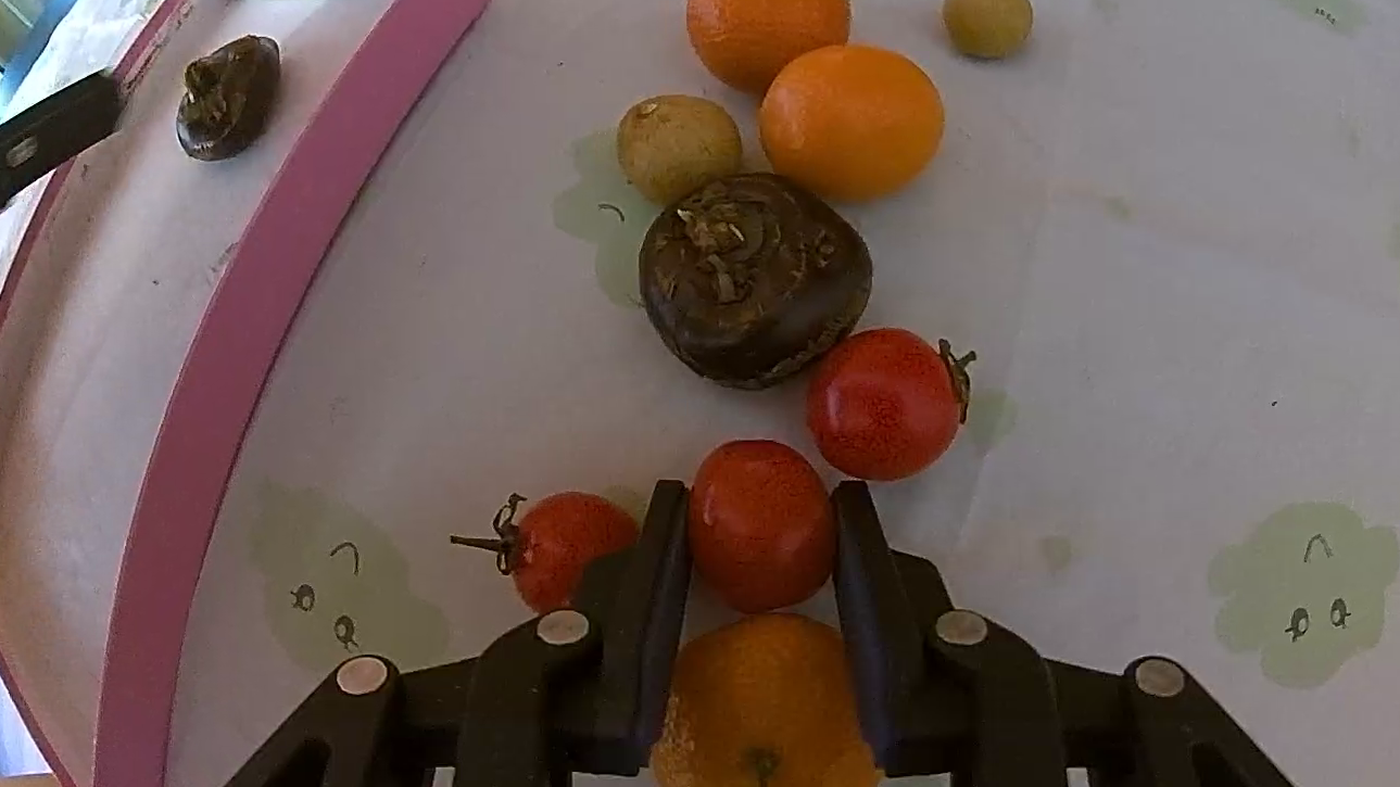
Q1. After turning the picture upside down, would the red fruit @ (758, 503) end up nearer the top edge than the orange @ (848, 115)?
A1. Yes.

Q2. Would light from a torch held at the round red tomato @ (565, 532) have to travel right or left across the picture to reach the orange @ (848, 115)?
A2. Right.

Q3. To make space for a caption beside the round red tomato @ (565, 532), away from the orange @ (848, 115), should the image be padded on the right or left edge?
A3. Left.

